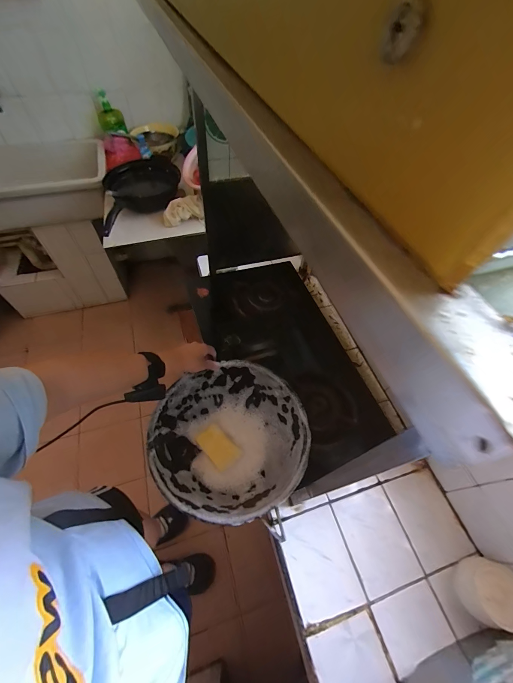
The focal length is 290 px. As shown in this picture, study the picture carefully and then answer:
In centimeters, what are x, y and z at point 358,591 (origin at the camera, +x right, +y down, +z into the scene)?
(22.2, 54.2, 62.0)

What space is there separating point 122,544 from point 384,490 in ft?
2.004

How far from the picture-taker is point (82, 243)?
1439 mm

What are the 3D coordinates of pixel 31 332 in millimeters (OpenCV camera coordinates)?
(-1299, -53, 1655)

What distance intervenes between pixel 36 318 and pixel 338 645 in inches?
76.98

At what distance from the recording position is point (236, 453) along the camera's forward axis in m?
0.635

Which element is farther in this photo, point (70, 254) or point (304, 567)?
point (70, 254)

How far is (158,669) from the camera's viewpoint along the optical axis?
0.373m

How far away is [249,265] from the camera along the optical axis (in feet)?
3.454

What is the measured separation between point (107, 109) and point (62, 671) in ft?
5.898

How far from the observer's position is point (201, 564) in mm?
1080

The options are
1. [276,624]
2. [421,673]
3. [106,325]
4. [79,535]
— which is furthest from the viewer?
[106,325]

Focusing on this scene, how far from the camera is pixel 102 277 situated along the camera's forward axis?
168.4 centimetres

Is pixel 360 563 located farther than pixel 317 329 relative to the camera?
No

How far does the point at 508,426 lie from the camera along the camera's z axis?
57.8 centimetres

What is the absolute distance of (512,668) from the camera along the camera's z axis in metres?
0.452

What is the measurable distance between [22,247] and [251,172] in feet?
4.636

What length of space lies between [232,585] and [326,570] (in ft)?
2.184

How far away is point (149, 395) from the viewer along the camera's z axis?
21.42 inches

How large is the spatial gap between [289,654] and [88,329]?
179.1 cm

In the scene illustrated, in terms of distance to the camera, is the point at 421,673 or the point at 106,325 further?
the point at 106,325

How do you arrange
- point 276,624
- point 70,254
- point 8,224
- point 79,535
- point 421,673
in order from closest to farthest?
point 79,535 < point 421,673 < point 276,624 < point 8,224 < point 70,254

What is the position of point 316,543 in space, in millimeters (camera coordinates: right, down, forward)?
(138, 467, 662)
